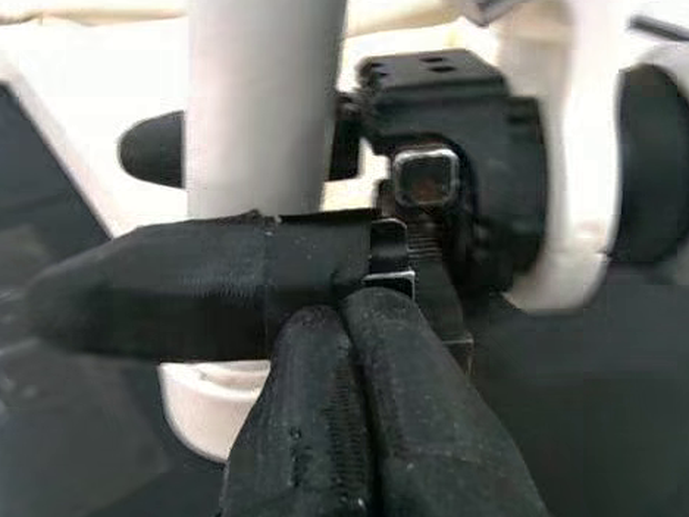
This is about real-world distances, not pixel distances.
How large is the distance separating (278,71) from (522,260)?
6.0cm

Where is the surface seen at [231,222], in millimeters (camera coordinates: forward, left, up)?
(113, 22, 7)

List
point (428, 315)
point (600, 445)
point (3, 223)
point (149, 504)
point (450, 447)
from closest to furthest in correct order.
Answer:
1. point (450, 447)
2. point (428, 315)
3. point (149, 504)
4. point (600, 445)
5. point (3, 223)

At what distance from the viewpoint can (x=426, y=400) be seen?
0.212 feet

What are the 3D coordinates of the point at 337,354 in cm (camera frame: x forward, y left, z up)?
(7.5, 0.1, -1.2)

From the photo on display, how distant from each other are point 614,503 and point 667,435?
38 mm

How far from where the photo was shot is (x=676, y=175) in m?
0.12

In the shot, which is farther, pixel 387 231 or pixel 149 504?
pixel 149 504

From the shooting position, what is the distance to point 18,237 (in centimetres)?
23.7

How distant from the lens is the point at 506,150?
115 millimetres

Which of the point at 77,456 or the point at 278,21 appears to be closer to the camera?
the point at 278,21

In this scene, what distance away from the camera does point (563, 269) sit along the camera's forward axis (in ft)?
0.39

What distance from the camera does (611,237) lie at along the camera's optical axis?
0.397 ft

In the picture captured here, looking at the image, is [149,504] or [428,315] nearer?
[428,315]

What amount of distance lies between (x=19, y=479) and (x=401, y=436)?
0.14 metres

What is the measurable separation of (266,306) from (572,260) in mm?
61

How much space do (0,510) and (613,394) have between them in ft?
0.65

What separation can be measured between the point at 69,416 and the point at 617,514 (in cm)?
16.7

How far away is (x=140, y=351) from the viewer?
10.2cm

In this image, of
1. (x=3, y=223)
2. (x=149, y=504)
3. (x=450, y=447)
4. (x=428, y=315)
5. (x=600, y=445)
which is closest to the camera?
(x=450, y=447)

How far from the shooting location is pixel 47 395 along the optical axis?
0.18m

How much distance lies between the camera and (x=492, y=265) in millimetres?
120

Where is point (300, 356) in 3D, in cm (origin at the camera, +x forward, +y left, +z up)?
(7.5, 0.6, -1.3)
